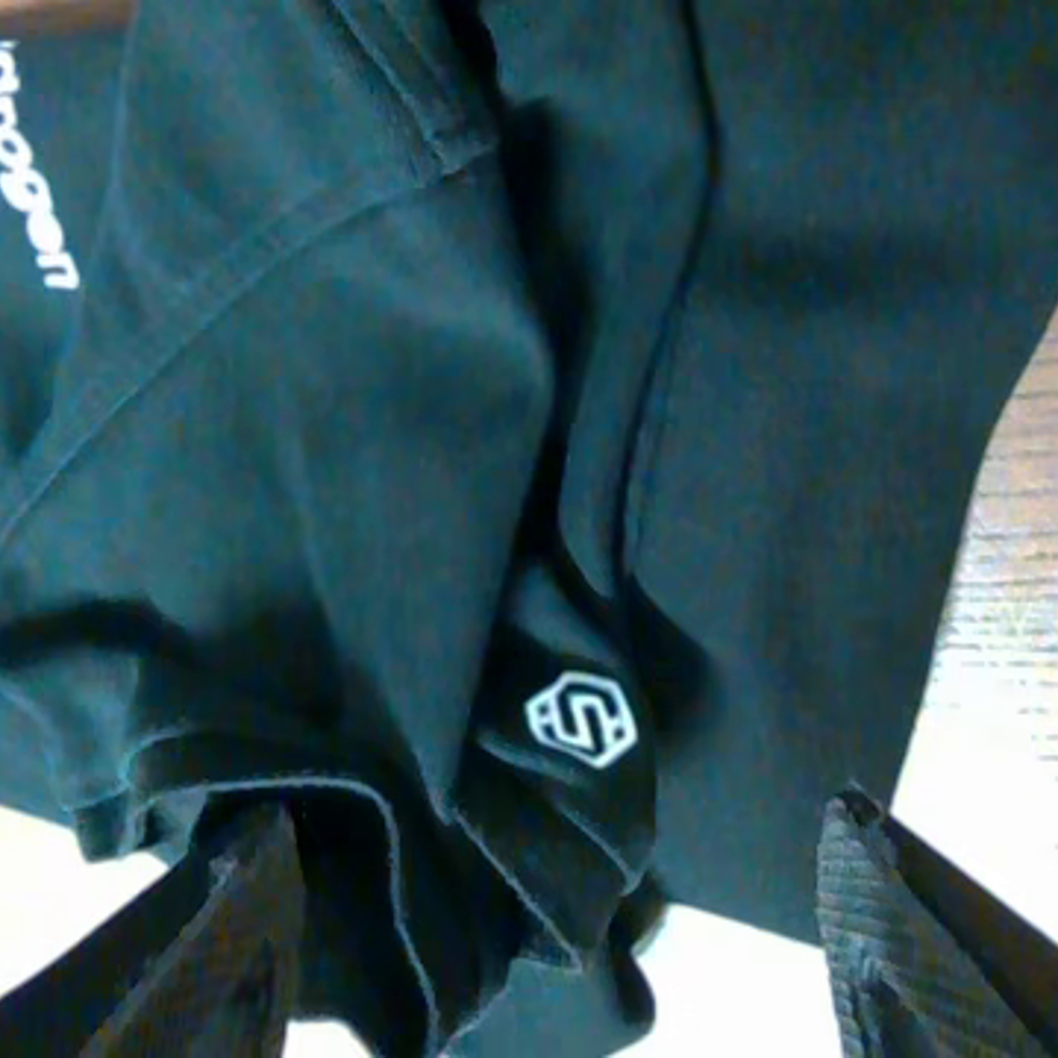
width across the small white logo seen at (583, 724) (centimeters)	1.7
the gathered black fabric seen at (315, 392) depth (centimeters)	18.5
